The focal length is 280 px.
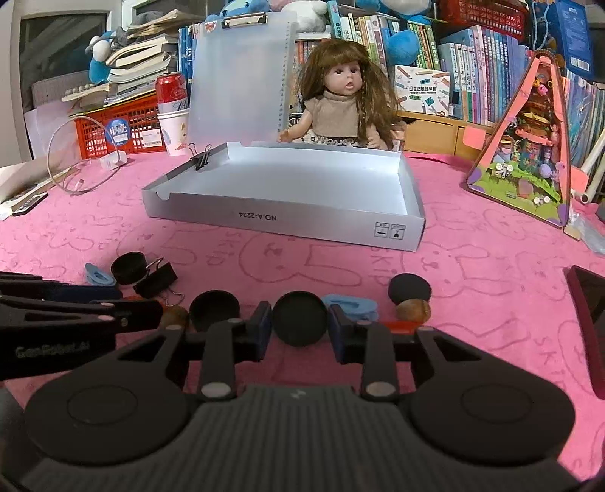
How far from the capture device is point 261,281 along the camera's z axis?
0.214 m

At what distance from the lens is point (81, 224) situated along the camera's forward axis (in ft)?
0.968

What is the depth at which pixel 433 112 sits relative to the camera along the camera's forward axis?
48.5 centimetres

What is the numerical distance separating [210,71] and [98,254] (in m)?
0.448

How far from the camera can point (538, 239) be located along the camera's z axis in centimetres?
26.3

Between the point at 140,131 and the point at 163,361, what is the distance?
70.9 centimetres

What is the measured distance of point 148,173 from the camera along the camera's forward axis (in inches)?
17.77

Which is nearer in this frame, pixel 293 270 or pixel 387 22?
pixel 293 270

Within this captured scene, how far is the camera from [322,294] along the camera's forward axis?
7.99 inches

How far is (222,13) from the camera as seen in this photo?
49.2 centimetres

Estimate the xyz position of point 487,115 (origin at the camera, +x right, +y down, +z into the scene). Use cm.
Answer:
(41.5, -27.6, 47.3)

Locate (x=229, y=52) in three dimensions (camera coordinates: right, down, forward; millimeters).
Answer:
(-145, -389, 474)

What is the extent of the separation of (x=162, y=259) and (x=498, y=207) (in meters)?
0.432

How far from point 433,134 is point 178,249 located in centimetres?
51.3

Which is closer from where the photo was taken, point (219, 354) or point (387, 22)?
point (219, 354)

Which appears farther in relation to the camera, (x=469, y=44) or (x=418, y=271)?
(x=469, y=44)

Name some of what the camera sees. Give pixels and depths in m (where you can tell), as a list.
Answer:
- grey open box [284, 218]: 0.256 m
- black round lid [301, 318]: 0.151 m
- pink toy house [529, 151]: 0.295 m
- black disc [409, 288]: 0.196 m
- dark phone [590, 303]
- nut [413, 309]: 0.168 m

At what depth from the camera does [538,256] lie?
235mm
